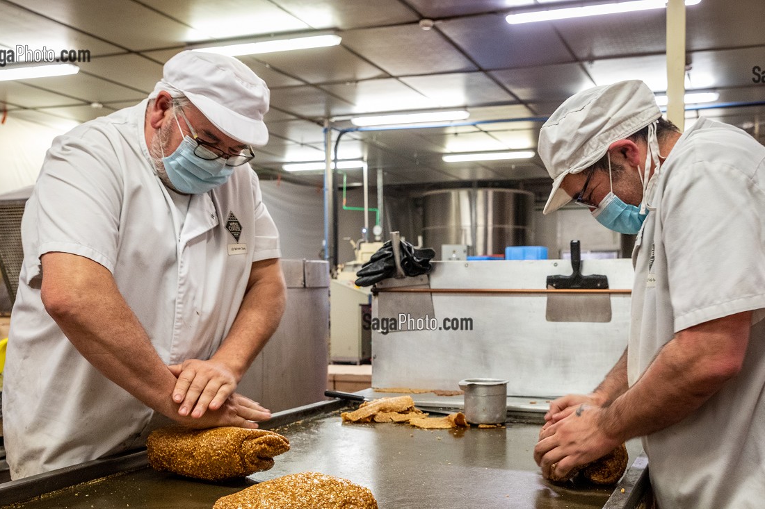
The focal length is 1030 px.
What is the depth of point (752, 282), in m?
1.64
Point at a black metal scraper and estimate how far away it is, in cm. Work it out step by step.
Pixel: (578, 300)
Opposite edges: (569, 242), (585, 321)
Apparent size = sqrt((585 - 569)**2 + (321 - 242)**2) = 81 px
Actual size ~ 23.5 cm
Depth = focal length * actual size / apparent size = 1030 * 23.5 / 81 = 298.8 cm
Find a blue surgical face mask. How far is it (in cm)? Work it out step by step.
Pixel: (195, 169)
Opposite edges: (169, 155), (222, 184)
Apparent size = sqrt((222 - 169)**2 + (184 - 155)**2) = 60 px
Actual size ~ 12.1 cm
Depth = focal length * actual size / apparent size = 1030 * 12.1 / 60 = 207.7 cm
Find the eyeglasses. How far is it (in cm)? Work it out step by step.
Pixel: (215, 151)
Opposite edges: (178, 128), (247, 162)
Apparent size = sqrt((247 - 178)**2 + (162 - 128)**2) = 77 px
Actual size ~ 15.2 cm
Depth = focal length * actual size / apparent size = 1030 * 15.2 / 77 = 203.3 cm
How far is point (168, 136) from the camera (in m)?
2.03
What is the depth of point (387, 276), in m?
3.07
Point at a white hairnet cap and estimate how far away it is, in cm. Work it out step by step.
Pixel: (592, 130)
Opposite edges: (542, 210), (643, 82)
Apparent size = sqrt((643 - 542)**2 + (210 - 82)**2) = 163 px
Actual size ~ 30.0 cm
Depth = focal length * actual size / apparent size = 1030 * 30.0 / 163 = 189.6 cm
